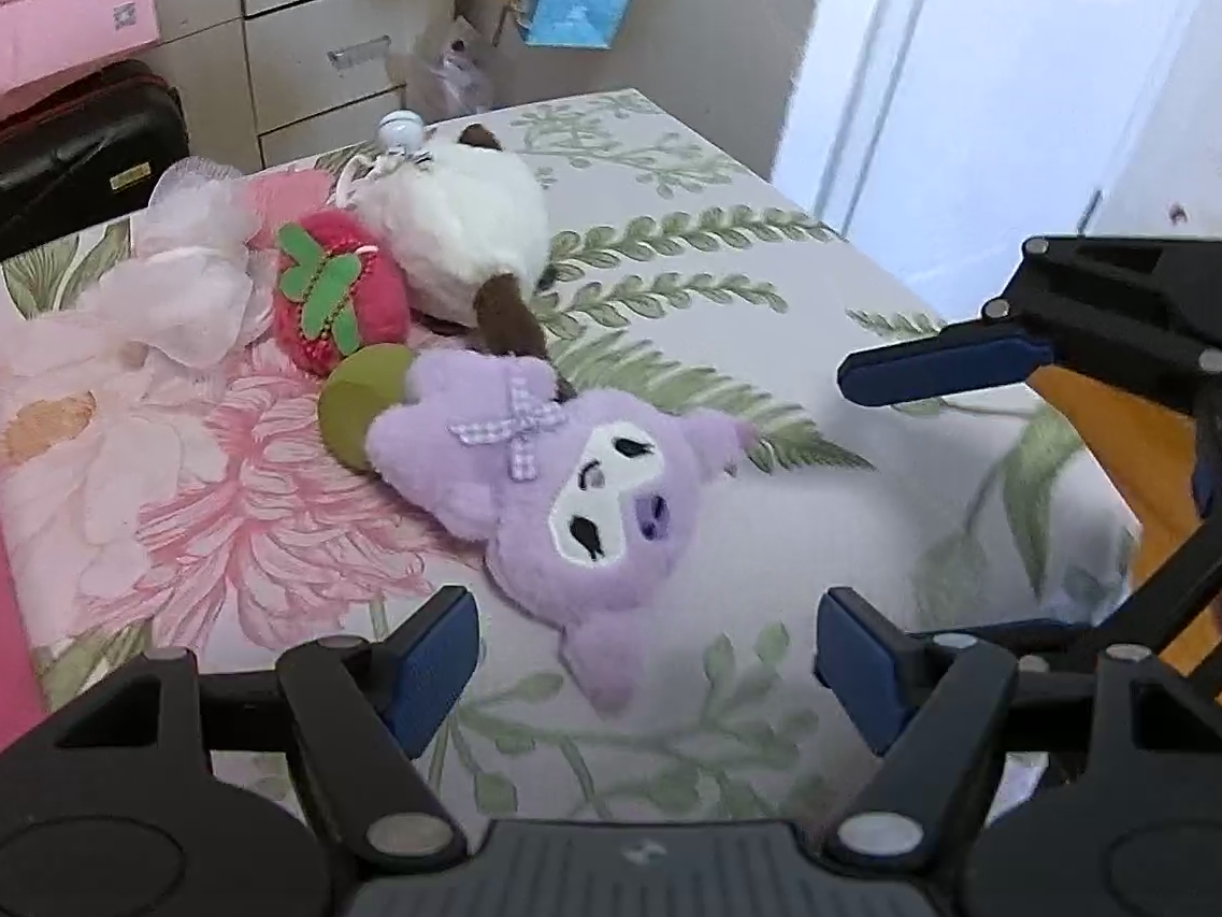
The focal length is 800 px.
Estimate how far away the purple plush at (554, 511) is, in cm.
24.7
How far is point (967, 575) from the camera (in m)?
0.28
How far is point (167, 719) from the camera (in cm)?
7.0
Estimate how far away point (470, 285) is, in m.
0.28
